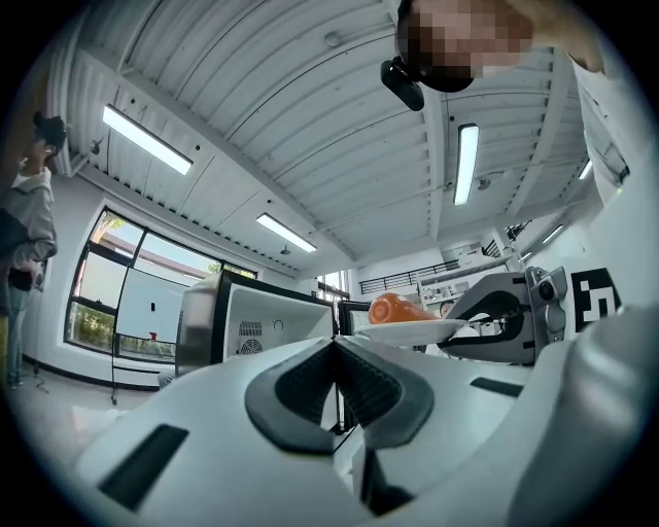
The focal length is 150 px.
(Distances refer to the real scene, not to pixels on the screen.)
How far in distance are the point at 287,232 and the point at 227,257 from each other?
180.7 centimetres

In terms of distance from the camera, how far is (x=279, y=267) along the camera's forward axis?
4020 millimetres

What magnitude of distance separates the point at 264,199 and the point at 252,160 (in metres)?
0.629

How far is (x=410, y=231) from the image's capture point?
117.40 inches

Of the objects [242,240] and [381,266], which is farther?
[381,266]

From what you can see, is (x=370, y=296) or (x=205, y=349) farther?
(x=370, y=296)

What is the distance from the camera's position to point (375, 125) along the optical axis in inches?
47.70

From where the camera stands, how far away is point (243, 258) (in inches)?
129.03

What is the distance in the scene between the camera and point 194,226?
90.05 inches

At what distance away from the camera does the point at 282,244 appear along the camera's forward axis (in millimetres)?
3247

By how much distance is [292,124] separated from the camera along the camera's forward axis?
1178 millimetres

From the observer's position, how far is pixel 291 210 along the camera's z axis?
2080mm

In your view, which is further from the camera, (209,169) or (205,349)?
(209,169)

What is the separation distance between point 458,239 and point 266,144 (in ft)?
12.234

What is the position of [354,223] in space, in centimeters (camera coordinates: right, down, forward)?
(43.2, -70.7, 271.3)

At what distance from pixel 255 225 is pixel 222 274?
106.76 inches

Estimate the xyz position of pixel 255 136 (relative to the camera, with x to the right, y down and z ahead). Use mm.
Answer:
(-760, -1296, 1234)

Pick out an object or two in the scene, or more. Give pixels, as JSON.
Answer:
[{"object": "plate", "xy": [412, 332]}]
